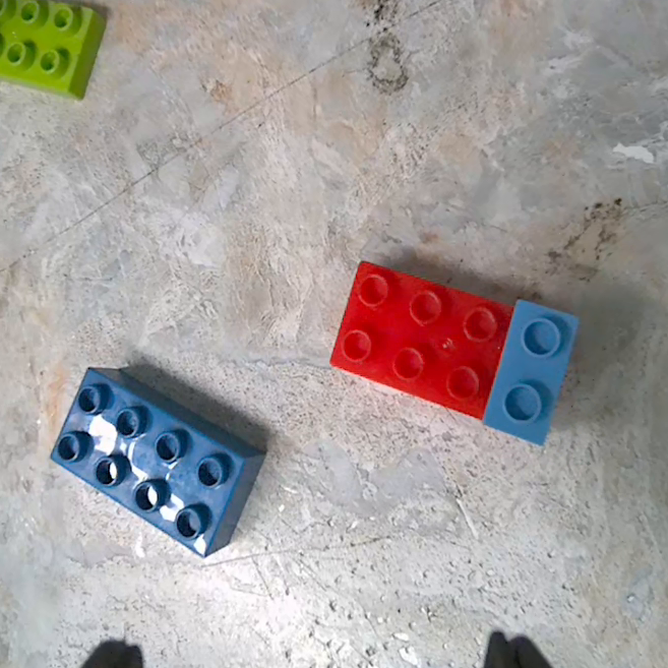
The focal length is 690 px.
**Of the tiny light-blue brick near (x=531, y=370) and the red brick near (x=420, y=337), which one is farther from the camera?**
The red brick

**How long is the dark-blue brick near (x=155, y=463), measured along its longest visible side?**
6.4 centimetres

